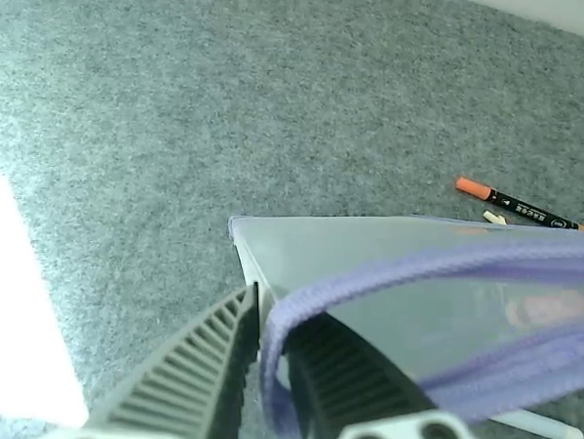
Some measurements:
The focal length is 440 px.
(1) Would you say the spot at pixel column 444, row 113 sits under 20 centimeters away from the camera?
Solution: No
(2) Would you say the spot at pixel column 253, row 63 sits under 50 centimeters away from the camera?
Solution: Yes
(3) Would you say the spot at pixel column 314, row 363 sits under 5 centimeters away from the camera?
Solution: No
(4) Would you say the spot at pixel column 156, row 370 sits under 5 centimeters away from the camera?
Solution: No
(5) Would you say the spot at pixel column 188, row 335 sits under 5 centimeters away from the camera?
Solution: No
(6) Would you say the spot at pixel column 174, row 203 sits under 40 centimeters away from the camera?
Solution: Yes
